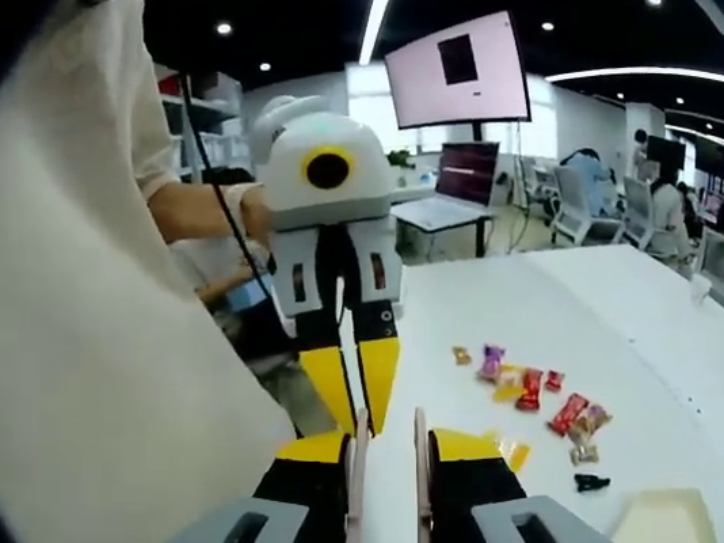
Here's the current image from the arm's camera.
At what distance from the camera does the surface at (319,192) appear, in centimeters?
Approximately 15.5 cm.
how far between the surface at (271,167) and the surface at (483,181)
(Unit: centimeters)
Approximately 89.1 cm.
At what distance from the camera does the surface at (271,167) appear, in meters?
Approximately 0.146 m.
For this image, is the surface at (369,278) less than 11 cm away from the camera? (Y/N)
N.
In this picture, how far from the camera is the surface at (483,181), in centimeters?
Approximately 87.3 cm.
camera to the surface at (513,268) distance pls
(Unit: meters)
Approximately 0.739 m.
